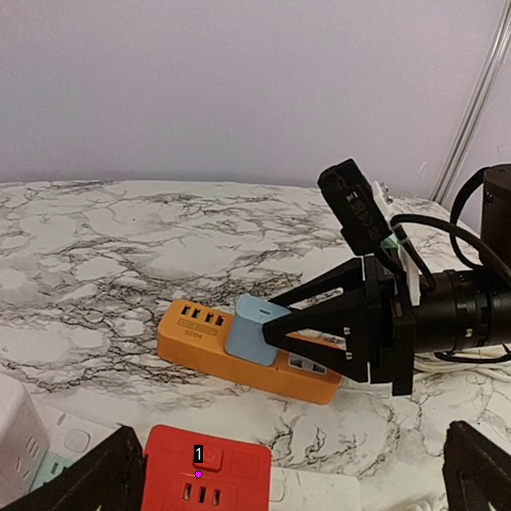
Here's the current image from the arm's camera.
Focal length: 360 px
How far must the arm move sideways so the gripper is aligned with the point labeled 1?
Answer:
Left 41 mm.
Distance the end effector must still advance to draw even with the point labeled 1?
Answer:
23 mm.
